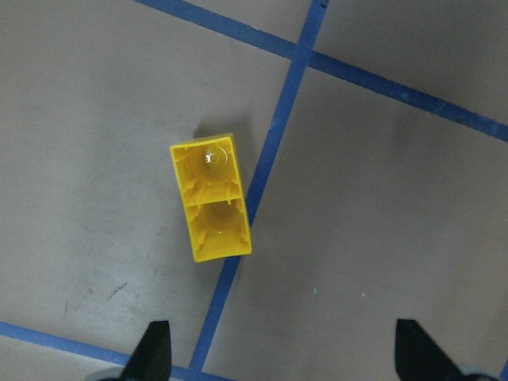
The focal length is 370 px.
The estimated depth of the yellow block from the camera is 229 mm.
In real life, the yellow block is about 65 mm long.
The width across the yellow block works out to 32 mm.
